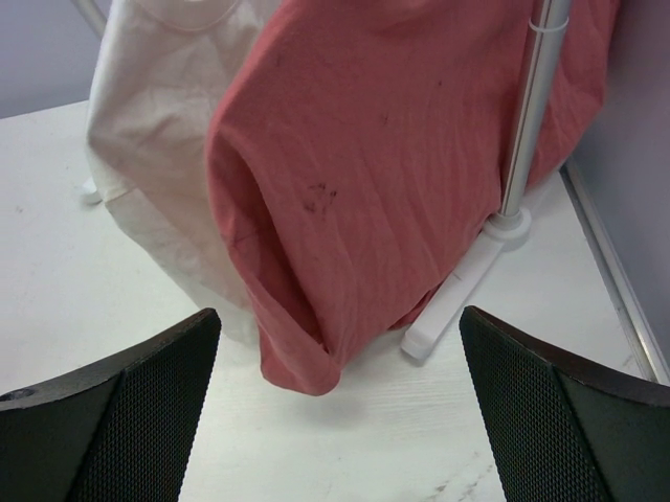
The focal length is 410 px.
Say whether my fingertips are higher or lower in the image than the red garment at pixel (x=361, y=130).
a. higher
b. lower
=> b.
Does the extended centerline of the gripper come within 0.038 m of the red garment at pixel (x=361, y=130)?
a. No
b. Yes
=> b.
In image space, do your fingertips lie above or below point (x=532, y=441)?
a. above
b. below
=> a.
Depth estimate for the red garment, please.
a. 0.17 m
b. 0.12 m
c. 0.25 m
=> c.
